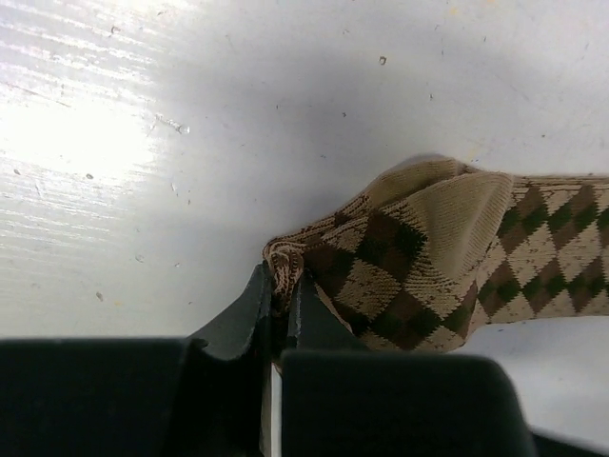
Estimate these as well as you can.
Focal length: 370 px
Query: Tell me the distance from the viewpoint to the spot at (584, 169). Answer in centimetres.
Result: 17.3
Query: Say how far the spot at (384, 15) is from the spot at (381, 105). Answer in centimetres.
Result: 3.0
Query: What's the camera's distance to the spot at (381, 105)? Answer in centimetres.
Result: 14.0
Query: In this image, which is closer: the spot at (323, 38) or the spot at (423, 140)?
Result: spot at (323, 38)
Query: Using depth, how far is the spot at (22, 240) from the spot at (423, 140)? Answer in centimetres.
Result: 15.7
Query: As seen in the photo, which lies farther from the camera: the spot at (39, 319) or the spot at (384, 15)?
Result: spot at (39, 319)
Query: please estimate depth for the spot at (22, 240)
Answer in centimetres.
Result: 13.5
